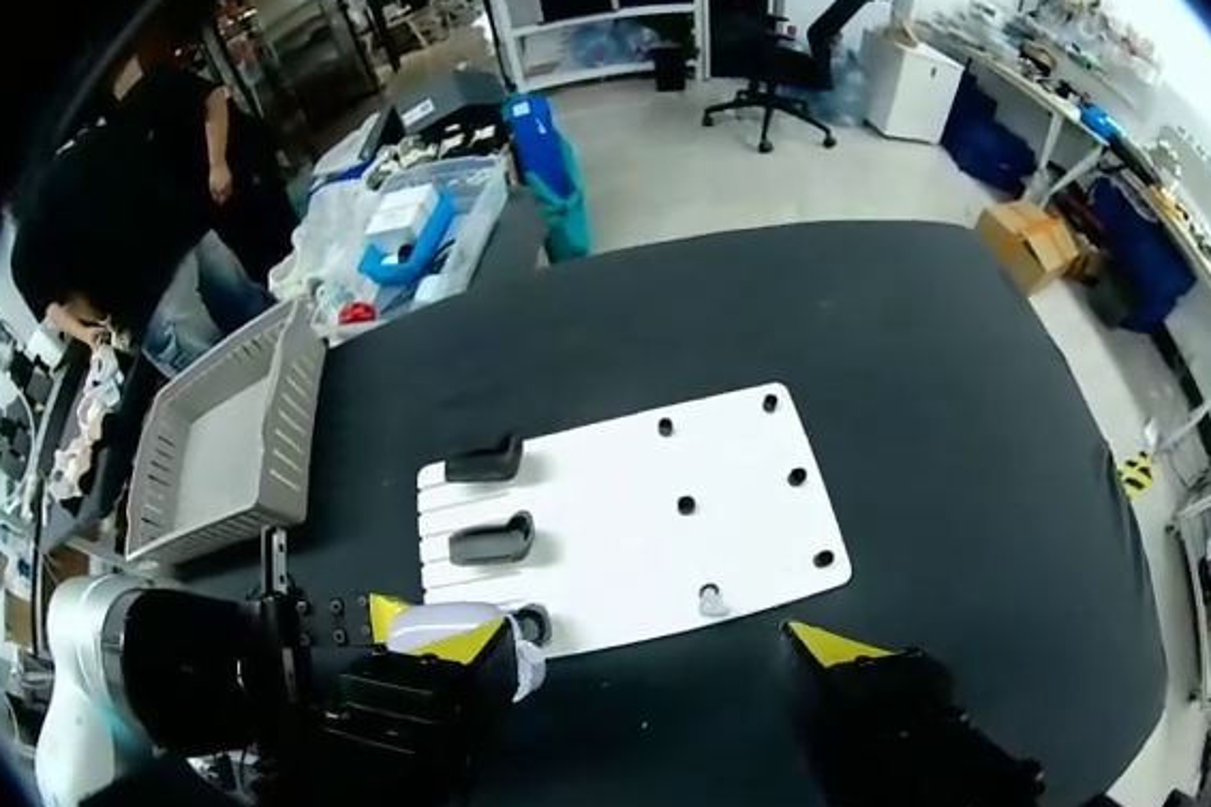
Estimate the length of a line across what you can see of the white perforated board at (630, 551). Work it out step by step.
Actual size ≈ 15.5 cm
Opposite edges: (600, 424), (651, 637)
Apparent size = √((651 - 600)² + (637 - 424)²) = 219 px
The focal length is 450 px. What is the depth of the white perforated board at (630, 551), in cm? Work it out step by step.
Depth = focal length × actual size / apparent size = 450 × 15.5 / 219 = 31.8 cm
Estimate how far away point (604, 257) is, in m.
0.42
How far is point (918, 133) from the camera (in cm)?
172.3
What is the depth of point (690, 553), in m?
0.29
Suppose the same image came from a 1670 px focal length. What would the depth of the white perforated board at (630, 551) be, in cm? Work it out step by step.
Depth = focal length × actual size / apparent size = 1670 × 15.5 / 219 = 118.2 cm
